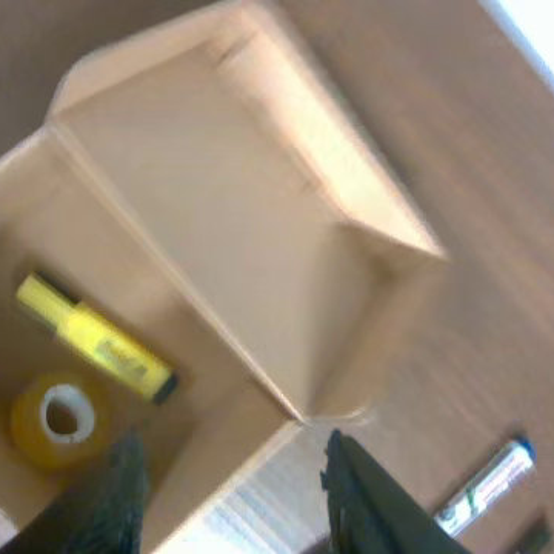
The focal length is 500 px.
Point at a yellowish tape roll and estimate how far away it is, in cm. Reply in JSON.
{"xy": [59, 423], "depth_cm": 30.7}
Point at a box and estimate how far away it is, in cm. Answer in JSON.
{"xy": [199, 193], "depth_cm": 26.8}
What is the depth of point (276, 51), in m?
0.291
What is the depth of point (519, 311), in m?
0.398
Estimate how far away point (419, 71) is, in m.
0.375
